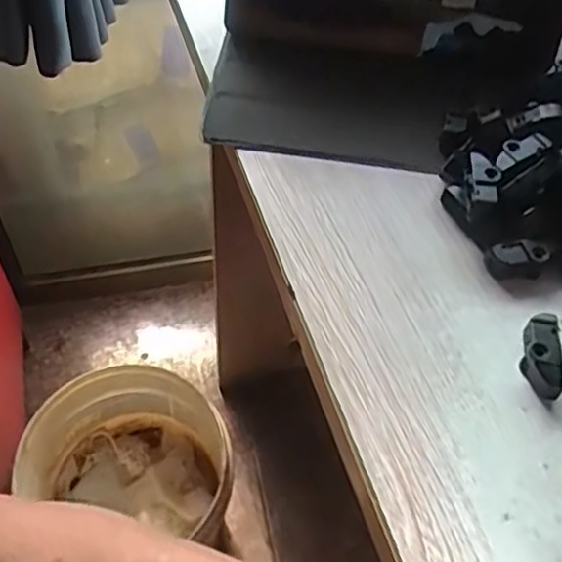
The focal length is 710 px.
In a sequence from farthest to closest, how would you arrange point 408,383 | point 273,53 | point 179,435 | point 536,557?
point 179,435, point 273,53, point 408,383, point 536,557

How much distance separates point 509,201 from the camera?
0.438 m

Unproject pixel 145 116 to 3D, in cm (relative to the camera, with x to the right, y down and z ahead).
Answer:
(-26.1, -31.5, 134.1)

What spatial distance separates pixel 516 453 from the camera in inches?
15.01

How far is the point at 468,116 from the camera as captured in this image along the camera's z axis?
493 millimetres

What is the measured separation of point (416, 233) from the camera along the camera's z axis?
454mm

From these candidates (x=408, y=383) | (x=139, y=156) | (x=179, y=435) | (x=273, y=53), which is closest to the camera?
(x=408, y=383)

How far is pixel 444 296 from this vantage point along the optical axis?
1.417 ft

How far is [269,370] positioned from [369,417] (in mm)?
828

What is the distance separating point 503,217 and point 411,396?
0.422 ft

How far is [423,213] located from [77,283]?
0.924 meters

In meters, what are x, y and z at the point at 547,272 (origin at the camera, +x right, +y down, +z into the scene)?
(0.162, -0.006, 0.439)

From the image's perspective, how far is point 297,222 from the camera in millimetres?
457

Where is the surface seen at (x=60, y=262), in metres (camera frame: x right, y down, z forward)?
(-0.430, -0.037, 1.382)

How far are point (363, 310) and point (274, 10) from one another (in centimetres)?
26.1

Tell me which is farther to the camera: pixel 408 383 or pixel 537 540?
pixel 408 383

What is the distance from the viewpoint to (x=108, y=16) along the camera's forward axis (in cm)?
72.2

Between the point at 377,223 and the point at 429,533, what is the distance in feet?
0.612

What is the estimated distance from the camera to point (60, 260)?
138.0 centimetres

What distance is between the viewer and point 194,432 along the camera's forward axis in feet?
3.481

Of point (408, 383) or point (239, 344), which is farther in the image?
point (239, 344)

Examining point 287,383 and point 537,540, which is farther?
point 287,383

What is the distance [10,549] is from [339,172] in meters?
0.304
